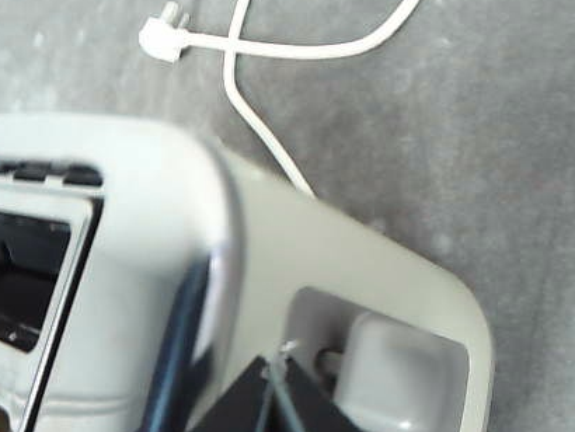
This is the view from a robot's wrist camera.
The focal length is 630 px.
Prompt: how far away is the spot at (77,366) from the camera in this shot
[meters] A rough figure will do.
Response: 0.15 meters.

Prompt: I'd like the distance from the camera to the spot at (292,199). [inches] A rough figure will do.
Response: 7 inches.

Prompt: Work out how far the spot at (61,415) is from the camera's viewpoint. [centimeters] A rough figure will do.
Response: 15 centimeters.

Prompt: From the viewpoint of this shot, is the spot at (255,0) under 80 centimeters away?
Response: Yes.

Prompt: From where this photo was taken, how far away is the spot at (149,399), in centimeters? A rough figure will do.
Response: 14 centimeters.

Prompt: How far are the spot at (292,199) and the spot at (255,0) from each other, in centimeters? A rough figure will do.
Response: 31 centimeters.

